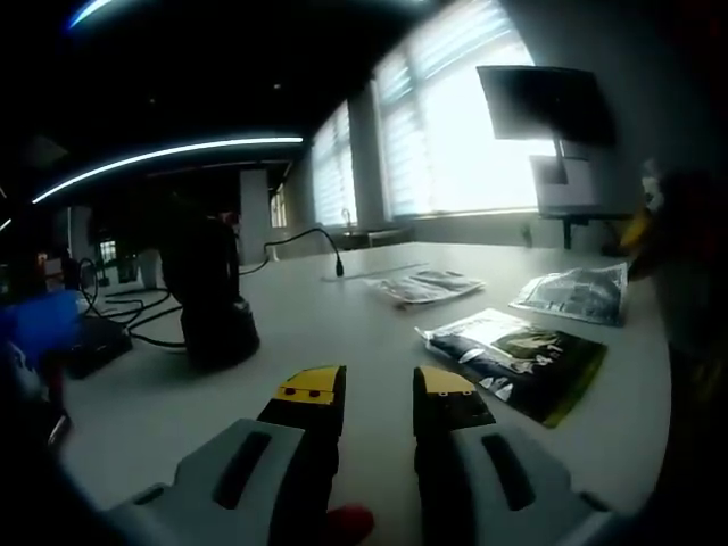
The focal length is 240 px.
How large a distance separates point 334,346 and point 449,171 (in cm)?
168.5

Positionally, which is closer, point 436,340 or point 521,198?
point 436,340

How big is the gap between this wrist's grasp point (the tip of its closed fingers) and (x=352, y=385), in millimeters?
75

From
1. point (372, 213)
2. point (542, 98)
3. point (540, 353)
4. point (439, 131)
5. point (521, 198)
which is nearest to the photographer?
point (540, 353)

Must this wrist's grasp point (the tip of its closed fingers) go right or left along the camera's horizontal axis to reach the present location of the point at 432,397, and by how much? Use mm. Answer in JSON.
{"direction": "right", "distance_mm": 26}

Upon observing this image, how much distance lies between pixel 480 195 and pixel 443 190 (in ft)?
1.143

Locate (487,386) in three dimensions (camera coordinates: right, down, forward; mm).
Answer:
(83, 84, 143)

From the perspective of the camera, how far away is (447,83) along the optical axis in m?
1.372

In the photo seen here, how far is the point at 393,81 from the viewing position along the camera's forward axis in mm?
1850

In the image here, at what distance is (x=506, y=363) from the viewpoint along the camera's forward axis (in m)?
0.154

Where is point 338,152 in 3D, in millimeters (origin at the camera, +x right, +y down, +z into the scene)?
(-465, -1604, 3036)

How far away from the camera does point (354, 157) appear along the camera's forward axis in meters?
2.618

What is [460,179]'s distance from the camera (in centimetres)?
154.7

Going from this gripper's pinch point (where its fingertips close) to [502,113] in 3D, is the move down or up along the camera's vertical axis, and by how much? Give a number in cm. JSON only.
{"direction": "up", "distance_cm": 68.1}

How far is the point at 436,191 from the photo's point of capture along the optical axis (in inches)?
69.79

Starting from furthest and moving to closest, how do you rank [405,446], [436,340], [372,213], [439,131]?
1. [372,213]
2. [439,131]
3. [436,340]
4. [405,446]

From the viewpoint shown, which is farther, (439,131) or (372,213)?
(372,213)

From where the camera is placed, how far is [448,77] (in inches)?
52.76

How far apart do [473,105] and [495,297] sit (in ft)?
5.174

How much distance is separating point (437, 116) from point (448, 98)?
0.188 m

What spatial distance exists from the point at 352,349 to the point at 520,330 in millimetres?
180

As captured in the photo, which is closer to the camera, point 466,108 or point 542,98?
point 542,98

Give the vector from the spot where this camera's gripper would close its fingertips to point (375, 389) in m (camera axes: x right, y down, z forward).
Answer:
(0.006, 0.044, 0.047)

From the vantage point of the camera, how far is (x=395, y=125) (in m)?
1.990

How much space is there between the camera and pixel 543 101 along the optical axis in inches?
22.19

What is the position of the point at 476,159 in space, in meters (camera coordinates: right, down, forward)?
(0.700, -0.734, 1.391)

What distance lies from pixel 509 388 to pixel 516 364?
26mm
